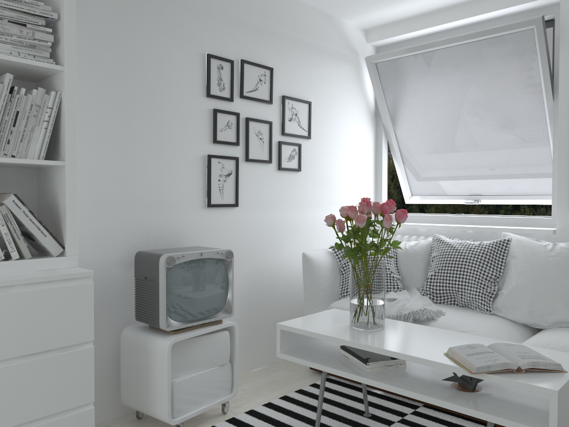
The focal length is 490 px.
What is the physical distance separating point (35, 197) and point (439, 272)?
2.31m

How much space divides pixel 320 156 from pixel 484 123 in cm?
123

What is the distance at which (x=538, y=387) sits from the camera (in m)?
1.56

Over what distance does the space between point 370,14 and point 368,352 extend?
258 centimetres

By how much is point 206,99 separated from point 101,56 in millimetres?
651

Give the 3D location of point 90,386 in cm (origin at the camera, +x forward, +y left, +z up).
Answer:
(193, 76, -67)

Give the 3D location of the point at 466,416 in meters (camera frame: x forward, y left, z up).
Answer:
(2.46, -0.91, -1.01)

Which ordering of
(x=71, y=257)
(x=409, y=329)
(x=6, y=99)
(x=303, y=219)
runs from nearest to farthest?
(x=6, y=99)
(x=71, y=257)
(x=409, y=329)
(x=303, y=219)

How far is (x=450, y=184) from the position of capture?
13.4 feet

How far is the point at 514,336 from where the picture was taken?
2.55 meters

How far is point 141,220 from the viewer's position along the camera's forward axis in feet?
8.42

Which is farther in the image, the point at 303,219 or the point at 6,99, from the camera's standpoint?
the point at 303,219

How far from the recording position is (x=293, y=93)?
3399 mm

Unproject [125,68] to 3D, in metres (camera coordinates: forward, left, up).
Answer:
(2.48, 0.80, 0.73)

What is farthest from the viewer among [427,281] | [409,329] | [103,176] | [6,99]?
[427,281]

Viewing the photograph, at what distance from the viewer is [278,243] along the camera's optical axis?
3324mm

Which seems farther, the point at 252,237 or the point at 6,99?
the point at 252,237

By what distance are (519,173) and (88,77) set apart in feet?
9.87

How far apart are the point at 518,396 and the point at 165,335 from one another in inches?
58.4

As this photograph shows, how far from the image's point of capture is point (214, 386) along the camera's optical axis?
2.44 meters

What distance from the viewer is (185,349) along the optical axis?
233 cm

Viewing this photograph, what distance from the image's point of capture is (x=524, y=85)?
3.32 m

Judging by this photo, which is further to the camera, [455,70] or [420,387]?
[455,70]
